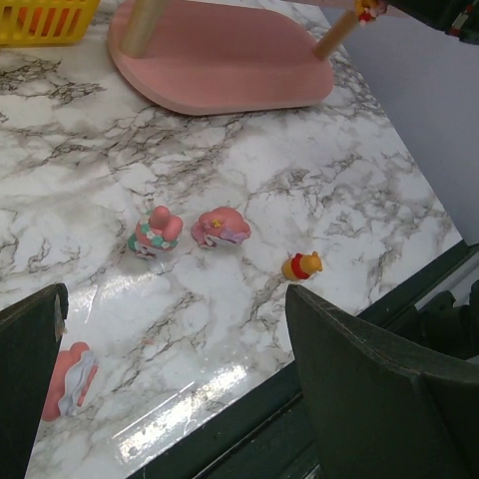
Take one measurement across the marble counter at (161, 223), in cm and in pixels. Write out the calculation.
Real size ≈ 43.8 cm
Opposite edges: (51, 48), (260, 382)
Size in pixels = √((260 − 51)² + (382 − 48)²) = 394 px
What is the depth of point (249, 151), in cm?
53.3
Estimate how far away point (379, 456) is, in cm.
7.6
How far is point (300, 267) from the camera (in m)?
0.453
